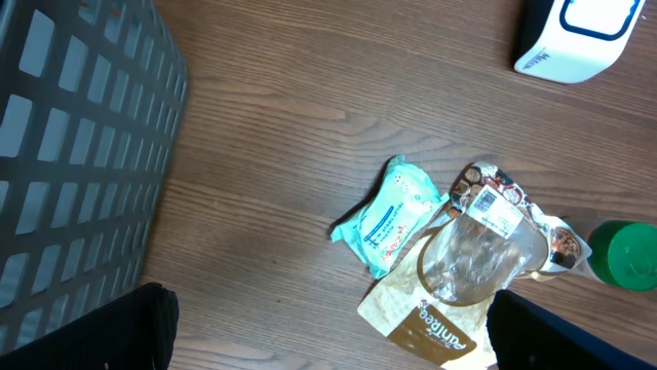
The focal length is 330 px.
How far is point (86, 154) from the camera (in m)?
0.201
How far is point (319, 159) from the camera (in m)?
0.384
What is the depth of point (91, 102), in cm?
19.3
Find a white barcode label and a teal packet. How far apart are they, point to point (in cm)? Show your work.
White barcode label: at (491, 210), depth ≈ 35.9 cm
Teal packet: at (377, 230), depth ≈ 35.4 cm
Difference across the image ≈ 12.6 cm
Depth difference = 35.9 - 35.4 = 0.5 cm
Straight-line distance = √(difference across the image² + depth difference²) = √(12.6² + 0.5²) = 12.6 cm
